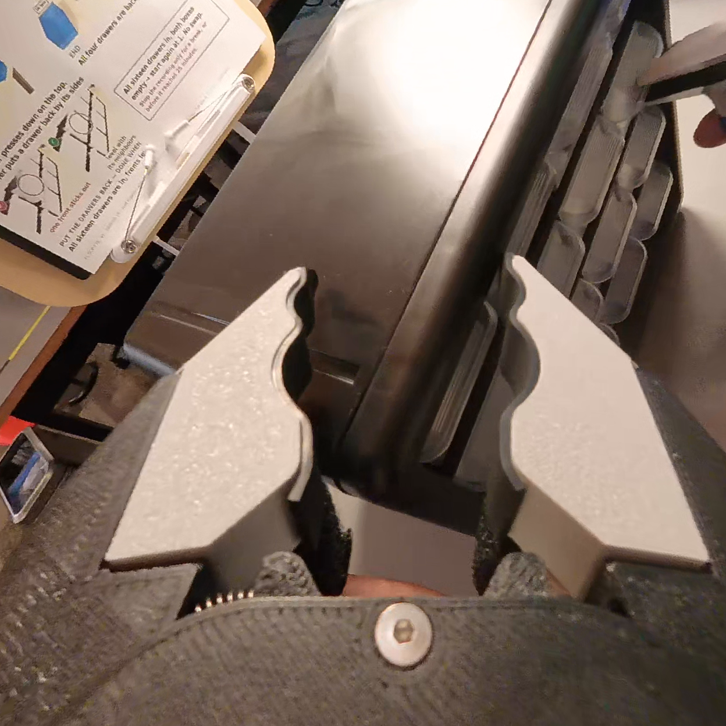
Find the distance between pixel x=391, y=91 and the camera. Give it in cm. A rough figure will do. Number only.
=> 18
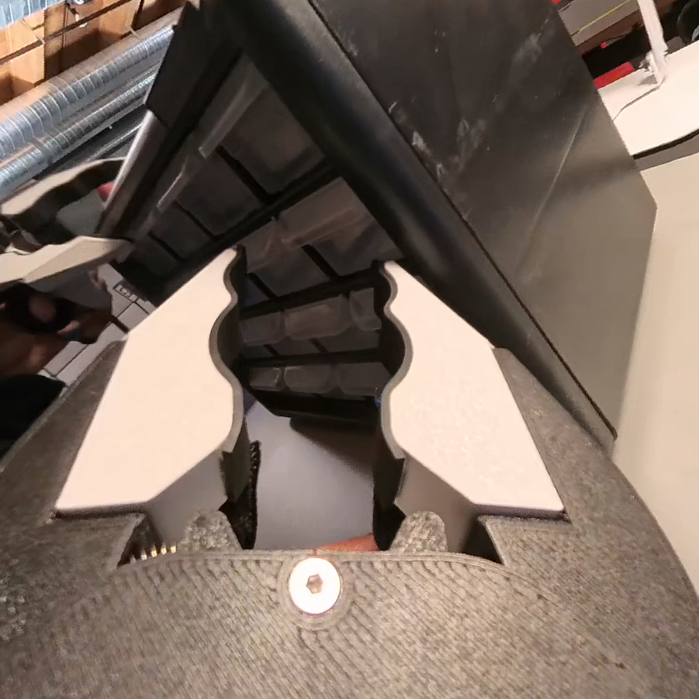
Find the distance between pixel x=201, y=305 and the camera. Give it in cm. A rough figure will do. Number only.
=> 10
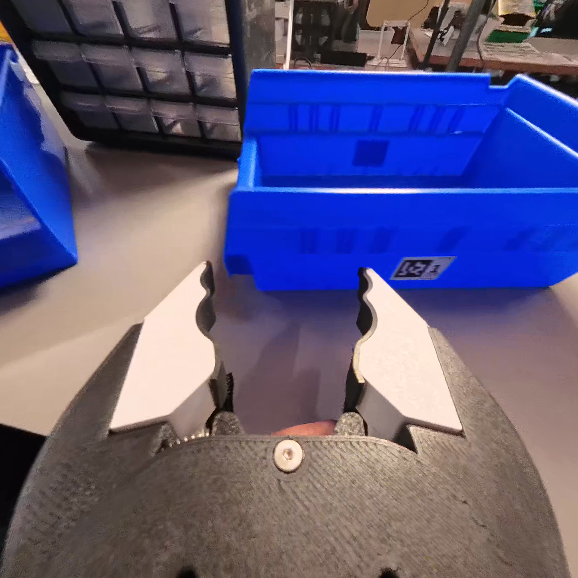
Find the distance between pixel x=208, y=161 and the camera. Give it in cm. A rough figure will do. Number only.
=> 34
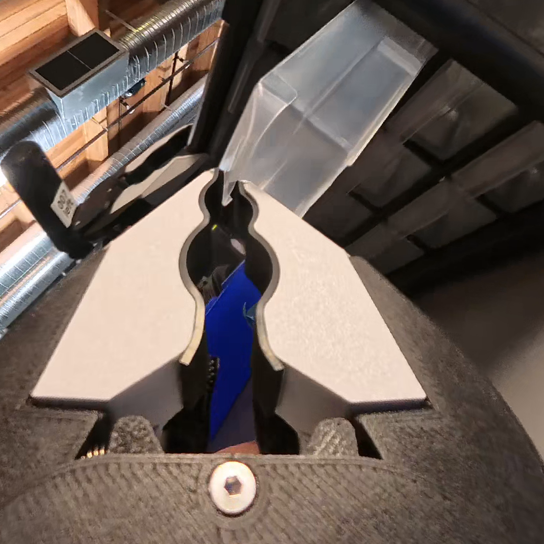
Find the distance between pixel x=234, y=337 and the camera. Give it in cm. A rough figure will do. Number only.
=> 57
